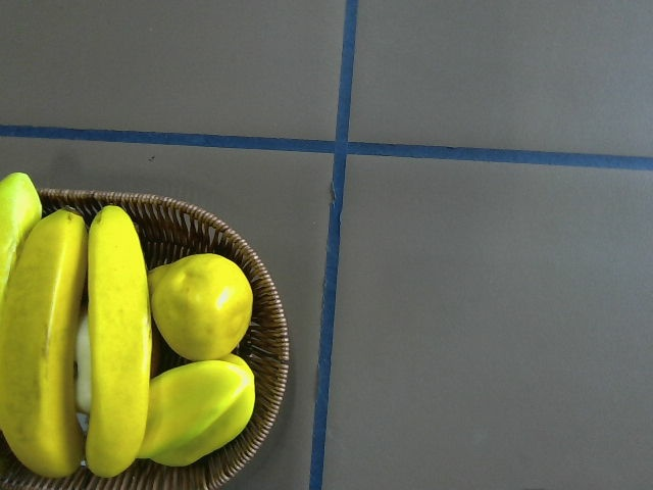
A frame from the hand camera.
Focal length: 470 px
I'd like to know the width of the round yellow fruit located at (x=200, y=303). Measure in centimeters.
Close to 6.6 cm.

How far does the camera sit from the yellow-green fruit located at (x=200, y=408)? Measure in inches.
Maybe 12.4 in.

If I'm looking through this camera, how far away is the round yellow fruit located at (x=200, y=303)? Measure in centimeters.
It's 30.6 cm away.

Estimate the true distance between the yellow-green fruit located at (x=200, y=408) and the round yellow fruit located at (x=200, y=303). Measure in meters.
Straight line: 0.071 m.

